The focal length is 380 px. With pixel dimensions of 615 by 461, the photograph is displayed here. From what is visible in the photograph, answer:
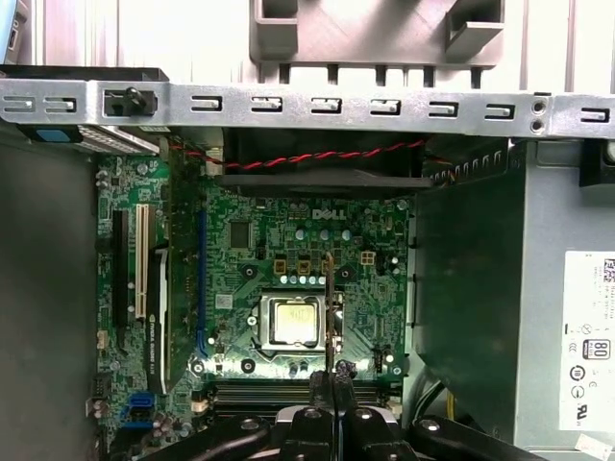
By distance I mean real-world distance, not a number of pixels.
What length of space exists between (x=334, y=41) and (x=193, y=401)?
300 millimetres

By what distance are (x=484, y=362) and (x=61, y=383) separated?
0.886ft

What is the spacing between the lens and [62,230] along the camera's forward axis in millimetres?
259

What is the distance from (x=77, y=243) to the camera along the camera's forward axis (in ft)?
0.904

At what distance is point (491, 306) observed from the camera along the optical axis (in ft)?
0.606

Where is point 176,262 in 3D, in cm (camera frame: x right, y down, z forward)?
(-8.1, 1.7, 23.6)

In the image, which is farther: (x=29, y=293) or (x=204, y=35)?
(x=204, y=35)

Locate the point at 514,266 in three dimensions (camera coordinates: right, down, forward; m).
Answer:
(0.091, 0.014, 0.166)

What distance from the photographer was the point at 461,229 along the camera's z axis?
223 mm

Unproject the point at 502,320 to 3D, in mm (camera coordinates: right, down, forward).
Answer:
(91, 39, 175)

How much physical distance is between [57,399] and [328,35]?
332mm

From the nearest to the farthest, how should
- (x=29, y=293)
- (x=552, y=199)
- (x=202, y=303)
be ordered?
(x=552, y=199), (x=29, y=293), (x=202, y=303)

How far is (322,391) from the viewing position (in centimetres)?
13.9

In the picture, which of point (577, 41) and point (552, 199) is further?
point (577, 41)

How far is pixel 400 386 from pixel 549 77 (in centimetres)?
28.0

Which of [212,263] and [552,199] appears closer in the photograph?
[552,199]

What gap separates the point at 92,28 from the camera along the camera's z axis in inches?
11.88

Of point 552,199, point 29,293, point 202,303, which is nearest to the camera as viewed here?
point 552,199

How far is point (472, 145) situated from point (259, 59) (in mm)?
187

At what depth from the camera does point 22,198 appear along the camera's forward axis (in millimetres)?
221

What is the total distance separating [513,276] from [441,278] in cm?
8.8

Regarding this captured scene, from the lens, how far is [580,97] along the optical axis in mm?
144

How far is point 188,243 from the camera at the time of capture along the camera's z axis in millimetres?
258
